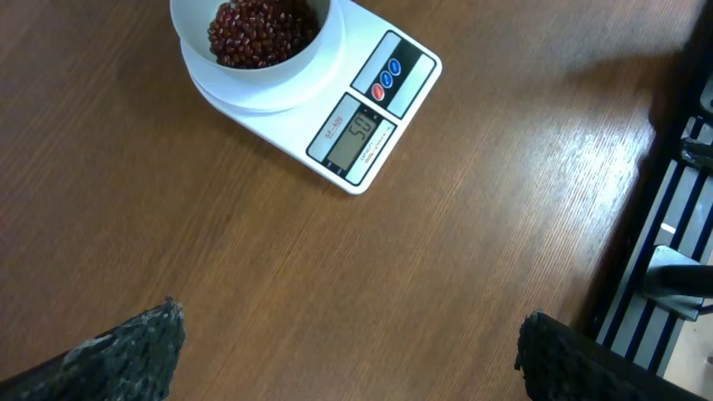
<question>Tool tip moves 600mm along its heading. Still short of the scale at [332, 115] afterwards?
(a) No (b) Yes</question>
<answer>(a)</answer>
<question>Along the approach axis only, how far from the fingertips to the red button?
(a) 437mm (b) 268mm (c) 712mm</question>
<answer>(b)</answer>
<question>Tell me how to nudge the arm so it's aiming right at the bowl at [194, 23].
(a) left 130mm, up 73mm (b) left 130mm, down 73mm (c) right 130mm, down 73mm (d) right 130mm, up 73mm</question>
<answer>(a)</answer>
